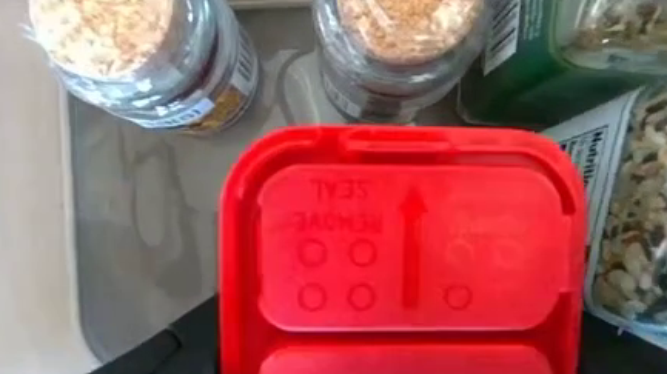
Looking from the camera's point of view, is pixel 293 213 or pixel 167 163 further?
pixel 167 163

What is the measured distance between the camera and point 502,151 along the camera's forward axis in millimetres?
65

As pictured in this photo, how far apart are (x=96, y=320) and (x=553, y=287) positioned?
150mm

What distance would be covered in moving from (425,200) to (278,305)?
0.077 feet

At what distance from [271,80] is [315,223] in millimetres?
108

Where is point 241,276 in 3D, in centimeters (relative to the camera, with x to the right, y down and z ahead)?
(-1.2, 1.2, 6.5)

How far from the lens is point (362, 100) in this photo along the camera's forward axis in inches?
5.01

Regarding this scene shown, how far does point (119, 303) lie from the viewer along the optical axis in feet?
0.540

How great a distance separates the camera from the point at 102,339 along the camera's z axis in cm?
16.5

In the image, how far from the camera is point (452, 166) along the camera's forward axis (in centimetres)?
6.4

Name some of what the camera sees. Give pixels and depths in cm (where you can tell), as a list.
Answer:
- red-lidded tin [401, 283]: 6.4 cm
- green packet [569, 6]

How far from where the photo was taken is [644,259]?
0.073 m

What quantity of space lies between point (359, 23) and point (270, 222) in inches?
2.16

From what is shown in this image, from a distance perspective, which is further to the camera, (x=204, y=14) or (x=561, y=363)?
(x=204, y=14)

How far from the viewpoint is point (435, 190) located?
6.4cm

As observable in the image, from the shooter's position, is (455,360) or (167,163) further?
(167,163)

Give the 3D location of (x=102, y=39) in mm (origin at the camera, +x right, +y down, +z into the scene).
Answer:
(-46, -30, 100)

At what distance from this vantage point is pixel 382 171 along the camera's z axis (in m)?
0.064
